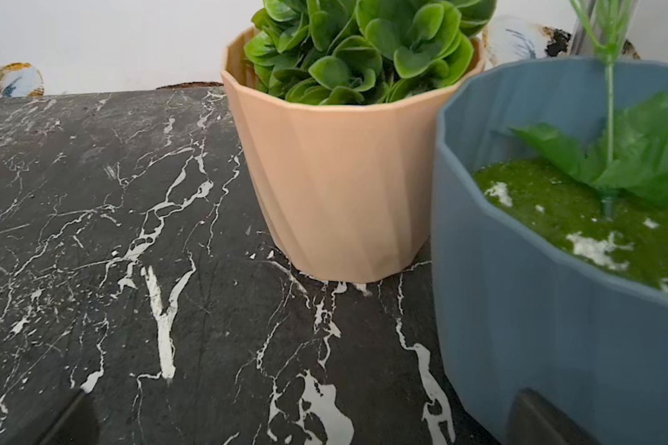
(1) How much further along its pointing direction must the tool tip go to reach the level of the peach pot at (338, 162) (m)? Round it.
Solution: roughly 0.11 metres
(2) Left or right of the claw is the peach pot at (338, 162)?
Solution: right
